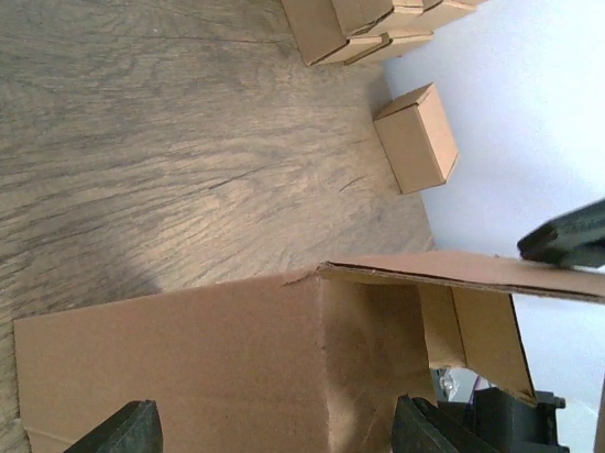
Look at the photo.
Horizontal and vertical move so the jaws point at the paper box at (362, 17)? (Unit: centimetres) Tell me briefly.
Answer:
That's 8.2 cm right and 11.7 cm up.
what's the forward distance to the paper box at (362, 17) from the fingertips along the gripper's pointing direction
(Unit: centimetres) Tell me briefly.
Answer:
39.5 cm or so.
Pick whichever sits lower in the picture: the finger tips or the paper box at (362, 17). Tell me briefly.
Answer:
In the picture, the finger tips appear lower than the paper box at (362, 17).
